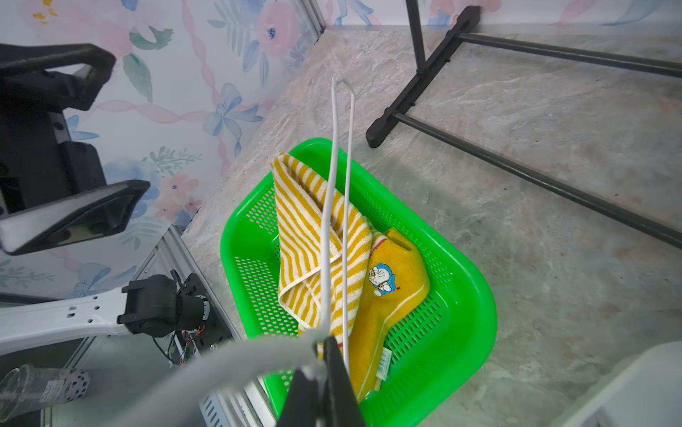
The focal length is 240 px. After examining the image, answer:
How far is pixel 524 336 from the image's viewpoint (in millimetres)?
274

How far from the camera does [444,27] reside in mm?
507

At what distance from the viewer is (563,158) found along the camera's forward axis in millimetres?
322

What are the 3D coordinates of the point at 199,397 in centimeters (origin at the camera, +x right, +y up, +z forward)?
(-2.7, -3.6, 5.0)

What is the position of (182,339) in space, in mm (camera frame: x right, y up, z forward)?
(-298, -243, 496)

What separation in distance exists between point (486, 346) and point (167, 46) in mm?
751

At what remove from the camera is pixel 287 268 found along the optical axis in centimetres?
37.4

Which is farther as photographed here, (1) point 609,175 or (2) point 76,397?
(2) point 76,397

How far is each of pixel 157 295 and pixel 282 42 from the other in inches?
27.39

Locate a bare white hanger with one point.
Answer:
[346,185]

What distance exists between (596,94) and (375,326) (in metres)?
0.428

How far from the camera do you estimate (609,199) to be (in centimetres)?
28.7

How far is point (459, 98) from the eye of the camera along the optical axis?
16.74 inches

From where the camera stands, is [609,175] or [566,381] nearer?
[566,381]

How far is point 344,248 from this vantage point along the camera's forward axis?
31.5 cm

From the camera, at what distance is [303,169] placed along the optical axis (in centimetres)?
35.4

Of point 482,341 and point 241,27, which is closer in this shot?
point 482,341

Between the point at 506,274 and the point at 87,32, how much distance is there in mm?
791
